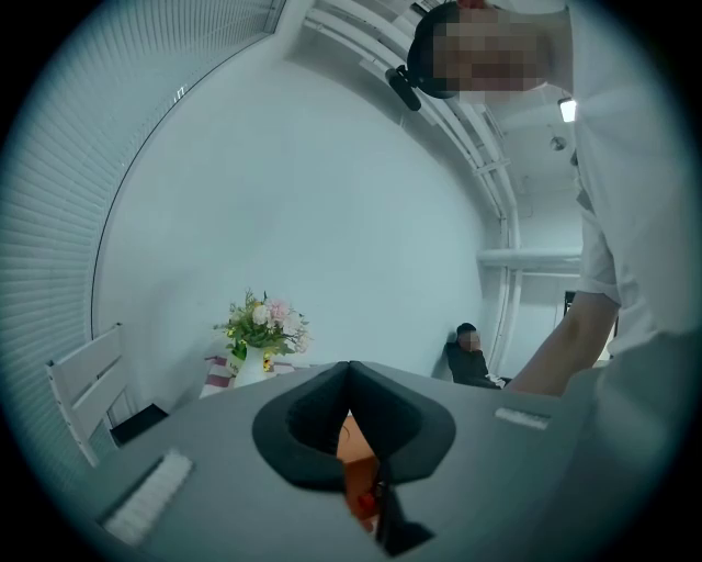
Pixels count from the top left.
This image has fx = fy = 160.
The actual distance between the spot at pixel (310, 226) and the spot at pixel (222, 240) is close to 0.410 m.
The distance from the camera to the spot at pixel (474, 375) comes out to 1.097 m.
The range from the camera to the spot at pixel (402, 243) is 1.052 m.
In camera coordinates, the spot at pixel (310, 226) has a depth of 0.775 m.
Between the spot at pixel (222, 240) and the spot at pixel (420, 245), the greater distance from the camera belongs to the spot at pixel (420, 245).
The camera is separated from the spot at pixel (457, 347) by 1.332 m.
